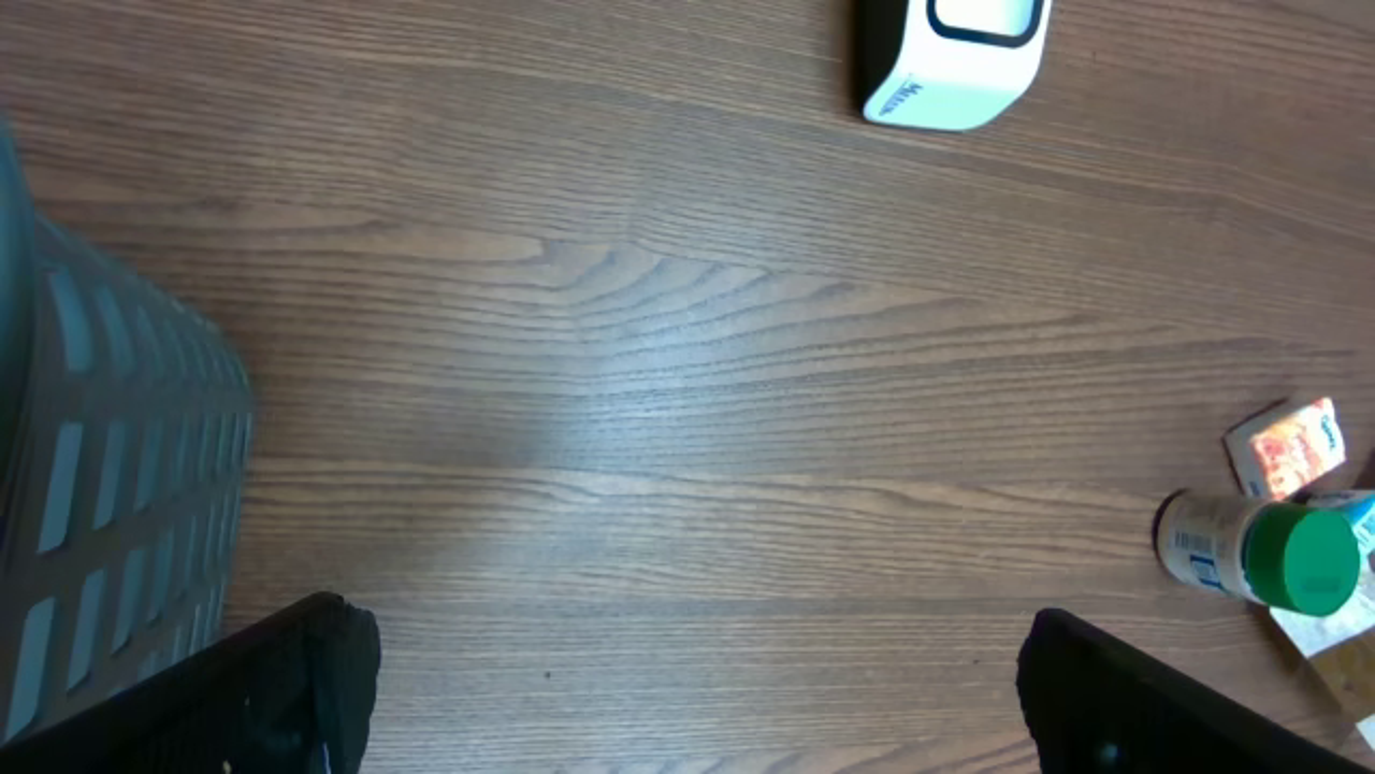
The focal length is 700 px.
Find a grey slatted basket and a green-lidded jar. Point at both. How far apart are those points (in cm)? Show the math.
Grey slatted basket: at (125, 409), depth: about 17.2 cm
Green-lidded jar: at (1268, 551), depth: about 41.7 cm
Offset across the image: about 50.0 cm
Depth offset = 41.7 - 17.2 = 24.5 cm
Distance = sqrt(offset across the image^2 + depth offset^2) = sqrt(50.0^2 + 24.5^2) = 55.7 cm
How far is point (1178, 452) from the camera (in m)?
0.497
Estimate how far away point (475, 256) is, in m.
0.366
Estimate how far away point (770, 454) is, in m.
0.411
